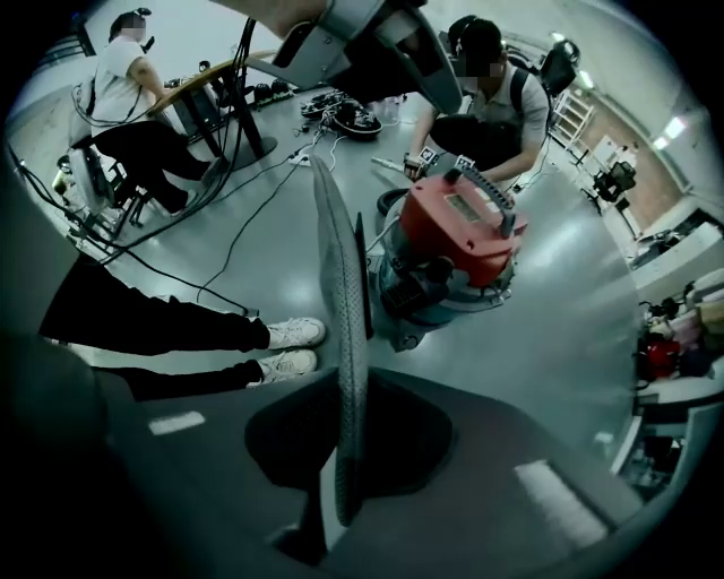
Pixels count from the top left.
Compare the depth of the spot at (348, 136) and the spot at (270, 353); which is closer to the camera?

spot at (270, 353)

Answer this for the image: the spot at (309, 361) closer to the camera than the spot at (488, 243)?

no

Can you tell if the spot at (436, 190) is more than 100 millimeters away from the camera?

yes

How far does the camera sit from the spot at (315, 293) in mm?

662

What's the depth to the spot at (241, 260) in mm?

709

